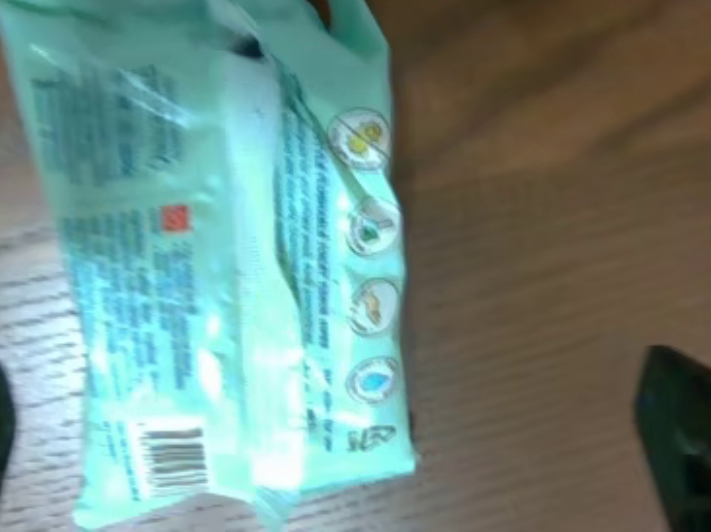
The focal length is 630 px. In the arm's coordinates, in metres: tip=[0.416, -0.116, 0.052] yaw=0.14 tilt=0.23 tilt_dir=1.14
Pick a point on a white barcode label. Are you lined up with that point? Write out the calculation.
White barcode label: at (169, 441)
Where the gripper would land: (293, 319)
Gap right in the picture ≈ -0.026 m
Gap up in the picture ≈ -0.026 m
Picture right, in the arm's axes = (cos(yaw), sin(yaw)) = (cos(0.14), sin(0.14)) = (0.990, 0.140)
Picture up, in the arm's axes = (-sin(yaw), cos(yaw)) = (-0.140, 0.990)
Move = gap right × picture right + gap up × picture up = -0.026 × (0.990, 0.140) + (-0.026) × (-0.140, 0.990) = (-0.022, -0.029) m
Target = tip + move = (0.416, -0.116) + (-0.022, -0.029) = (0.394, -0.145) m
Length of the move = √((-0.022)² + (-0.029)²) = 0.036 m
Lined up (within 0.02 m)? 0.036 ≥ 0.02, so no
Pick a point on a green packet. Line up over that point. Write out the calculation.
Green packet: at (204, 103)
Where the gripper would land: (293, 319)
Gap right in the picture ≈ -0.016 m
Gap up in the picture ≈ 0.043 m
Picture right, in the arm's axes = (cos(yaw), sin(yaw)) = (cos(0.14), sin(0.14)) = (0.990, 0.140)
Picture up, in the arm's axes = (-sin(yaw), cos(yaw)) = (-0.140, 0.990)
Move = gap right × picture right + gap up × picture up = -0.016 × (0.990, 0.140) + 0.043 × (-0.140, 0.990) = (-0.022, 0.040) m
Target = tip + move = (0.416, -0.116) + (-0.022, 0.040) = (0.394, -0.076) m
Length of the move = √((-0.022)² + 0.040²) = 0.046 m
Already lined up (within 0.02 m)? 0.046 ≥ 0.02, so no
